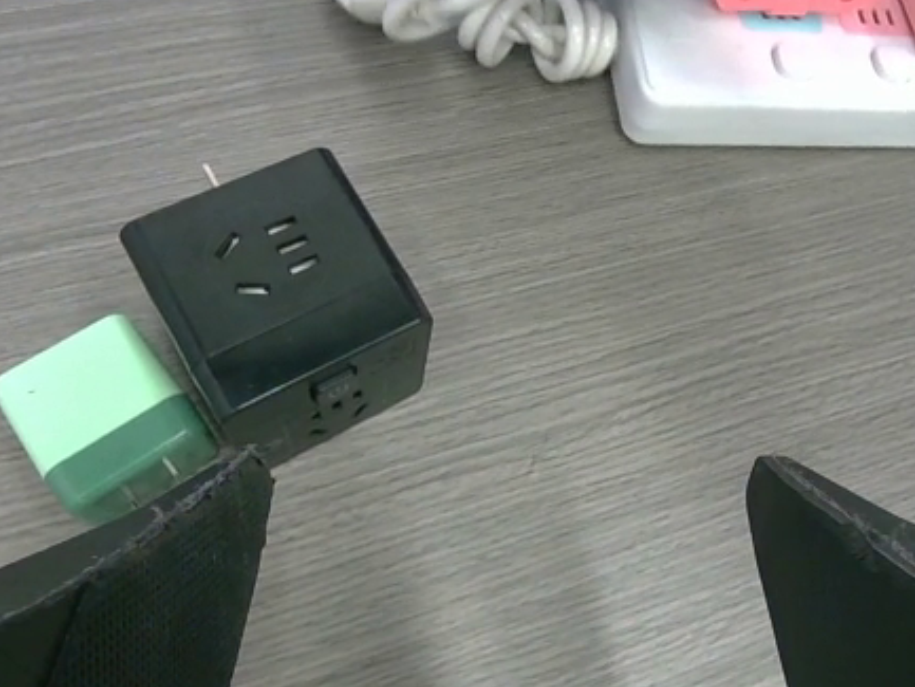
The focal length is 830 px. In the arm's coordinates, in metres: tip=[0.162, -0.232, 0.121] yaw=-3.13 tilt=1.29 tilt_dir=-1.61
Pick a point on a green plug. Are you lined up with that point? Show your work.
Green plug: pixel (108, 428)
Where the gripper would land, going straight down: (453, 581)
Gap right in the picture ~ -0.095 m
Gap up in the picture ~ 0.033 m
Picture right, in the arm's axes = (cos(yaw), sin(yaw)) = (cos(-3.13), sin(-3.13)) = (-1.000, -0.012)
Picture up, in the arm's axes = (-sin(yaw), cos(yaw)) = (0.012, -1.000)
Move = gap right * picture right + gap up * picture up = -0.095 * (-1.000, -0.012) + 0.033 * (0.012, -1.000) = (0.095, -0.032) m
New position = tip + move = (0.162, -0.232) + (0.095, -0.032) = (0.257, -0.264) m
Distance to move = sqrt(0.095**2 + (-0.032)**2) = 0.100 m
Lined up (within 0.02 m)? 0.100 >= 0.02, so no
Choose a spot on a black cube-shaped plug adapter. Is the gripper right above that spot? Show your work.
Black cube-shaped plug adapter: pixel (292, 311)
Where the gripper would land, going straight down: (453, 581)
Gap right in the picture ~ -0.048 m
Gap up in the picture ~ 0.055 m
Picture right, in the arm's axes = (cos(yaw), sin(yaw)) = (cos(-3.13), sin(-3.13)) = (-1.000, -0.012)
Picture up, in the arm's axes = (-sin(yaw), cos(yaw)) = (0.012, -1.000)
Move = gap right * picture right + gap up * picture up = -0.048 * (-1.000, -0.012) + 0.055 * (0.012, -1.000) = (0.049, -0.054) m
New position = tip + move = (0.162, -0.232) + (0.049, -0.054) = (0.211, -0.286) m
Distance to move = sqrt(0.049**2 + (-0.054)**2) = 0.073 m
Lined up (within 0.02 m)? 0.073 >= 0.02, so no
